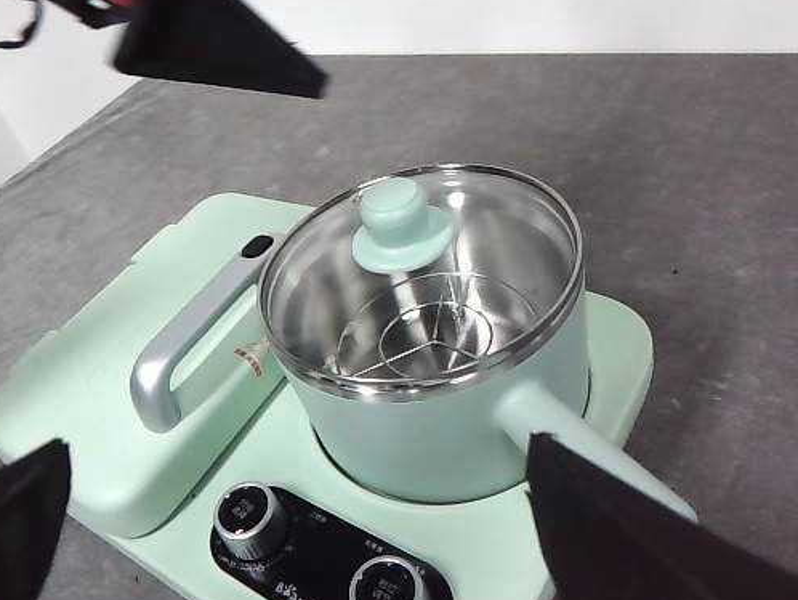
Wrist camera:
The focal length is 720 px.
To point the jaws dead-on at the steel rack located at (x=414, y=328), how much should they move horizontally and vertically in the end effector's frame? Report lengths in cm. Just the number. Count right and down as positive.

6.0, 8.3

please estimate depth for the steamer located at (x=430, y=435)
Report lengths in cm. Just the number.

31.4

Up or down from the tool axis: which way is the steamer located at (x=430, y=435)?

down

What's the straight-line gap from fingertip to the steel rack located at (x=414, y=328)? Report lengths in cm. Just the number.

25.7

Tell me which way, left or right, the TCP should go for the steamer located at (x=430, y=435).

right

